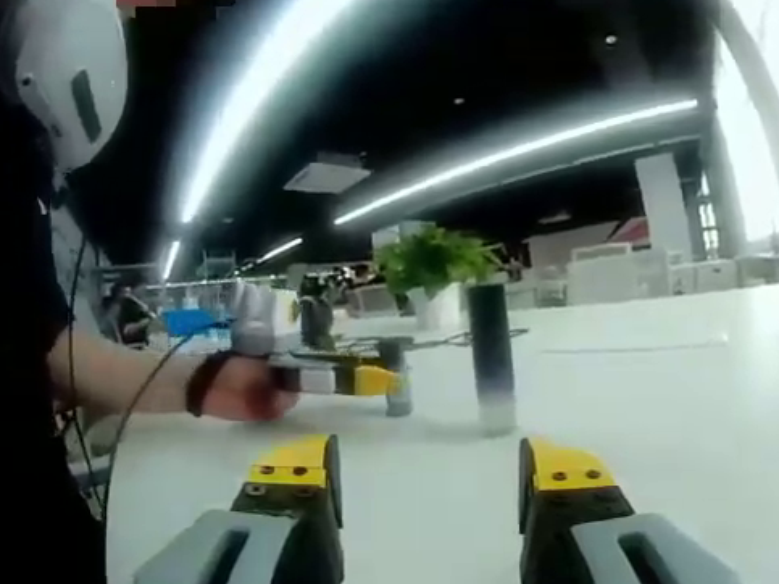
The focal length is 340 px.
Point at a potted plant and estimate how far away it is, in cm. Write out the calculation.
Location: (423, 266)
Opposite edges: (407, 296), (478, 237)
Size in pixels = sqrt((478 - 407)**2 + (296 - 237)**2) = 92 px
True size ~ 27.5 cm
Distance from the camera = focal length * true size / size in pixels = 340 * 27.5 / 92 = 101.6 cm
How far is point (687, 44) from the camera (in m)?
1.951
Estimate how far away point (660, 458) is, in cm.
15.5
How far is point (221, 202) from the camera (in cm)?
406.1
